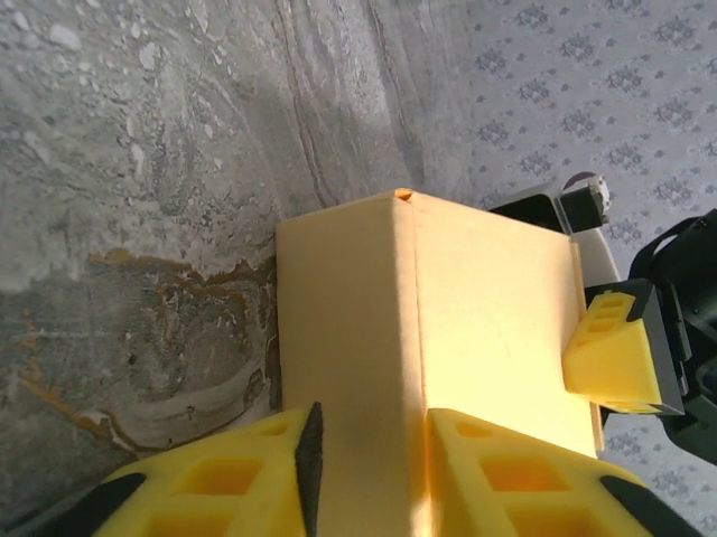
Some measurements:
- whats closer to the camera point (346,387) or point (80,432)
= point (80,432)
- i need the depth for point (493,231)
[centimetres] Leave out the unit.
= 13.2
- Which is at a greater distance from the camera, point (134,120) or point (661,58)?
= point (661,58)
- How far away does point (551,24) sit from the point where this was shot? [centimetres] Leave out the unit.
= 68.0
- distance camera point (285,449)
[centimetres] Leave out the unit.
= 7.1
